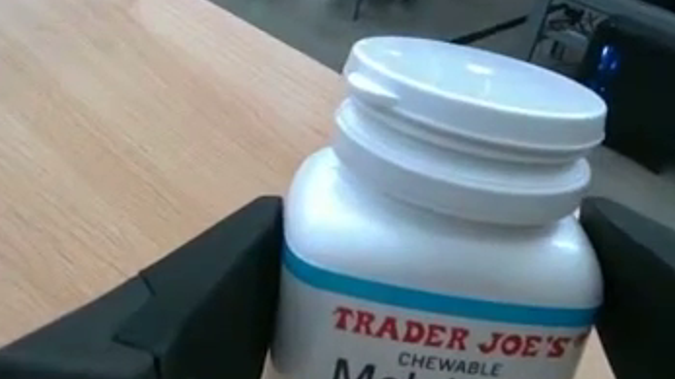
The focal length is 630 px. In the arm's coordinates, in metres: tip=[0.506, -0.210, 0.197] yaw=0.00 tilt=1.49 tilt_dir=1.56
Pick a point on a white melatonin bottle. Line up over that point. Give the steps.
White melatonin bottle: at (434, 292)
Spot straight below the gripper: (431, 240)
Offset right in the picture ≈ -0.003 m
Offset up in the picture ≈ -0.022 m
Picture right, in the arm's axes = (cos(yaw), sin(yaw)) = (cos(0.00), sin(0.00)) = (1.000, 0.000)
Picture up, in the arm's axes = (-sin(yaw), cos(yaw)) = (0.000, 1.000)
Move = offset right × picture right + offset up × picture up = -0.003 × (1.000, 0.000) + (-0.022) × (0.000, 1.000) = (-0.003, -0.022) m
Target = tip + move = (0.506, -0.210) + (-0.003, -0.022) = (0.503, -0.232) m
Distance to move = √((-0.003)² + (-0.022)²) = 0.022 m
Lined up to begin with (within 0.02 m)? 0.022 ≥ 0.02, so no
